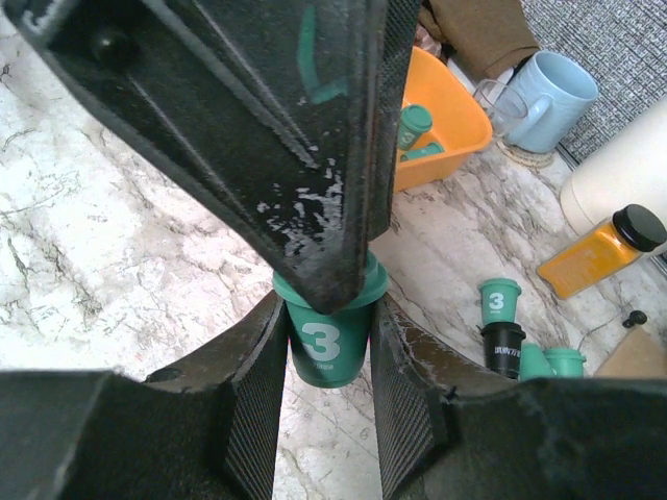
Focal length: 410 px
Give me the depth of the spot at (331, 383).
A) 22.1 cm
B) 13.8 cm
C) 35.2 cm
B) 13.8 cm
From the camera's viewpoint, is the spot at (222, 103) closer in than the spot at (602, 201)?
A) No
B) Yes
B) Yes
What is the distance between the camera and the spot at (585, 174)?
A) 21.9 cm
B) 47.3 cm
B) 47.3 cm
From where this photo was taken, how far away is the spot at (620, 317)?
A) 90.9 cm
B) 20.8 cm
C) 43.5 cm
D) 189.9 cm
C) 43.5 cm
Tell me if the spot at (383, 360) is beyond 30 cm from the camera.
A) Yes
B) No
B) No
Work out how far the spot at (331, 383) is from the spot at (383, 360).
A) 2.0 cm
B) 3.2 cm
B) 3.2 cm
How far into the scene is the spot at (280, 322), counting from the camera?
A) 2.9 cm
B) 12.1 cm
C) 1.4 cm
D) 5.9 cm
B) 12.1 cm
